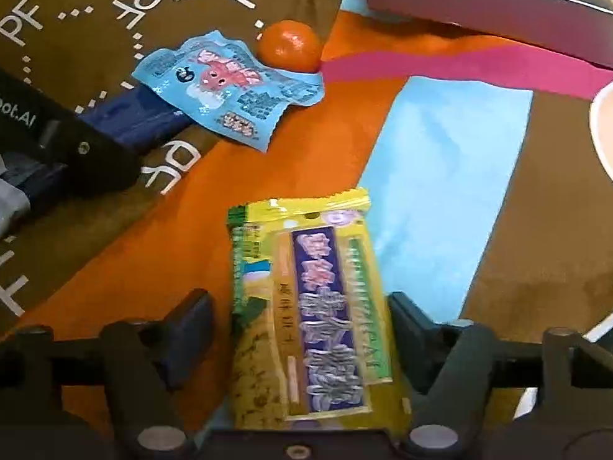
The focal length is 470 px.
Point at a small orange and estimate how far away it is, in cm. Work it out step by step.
Location: (287, 45)
Edges: (259, 39), (321, 51)
Apparent size = √((321 − 259)² + (51 − 39)²) = 63 px
Actual size ≈ 3.7 cm
Depth = focal length × actual size ÷ apparent size = 470 × 3.7 ÷ 63 = 27.6 cm
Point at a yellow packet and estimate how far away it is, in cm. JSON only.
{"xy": [315, 354], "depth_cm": 12.3}
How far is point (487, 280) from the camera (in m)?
0.172
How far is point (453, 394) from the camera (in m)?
0.067
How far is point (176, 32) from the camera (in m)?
0.269
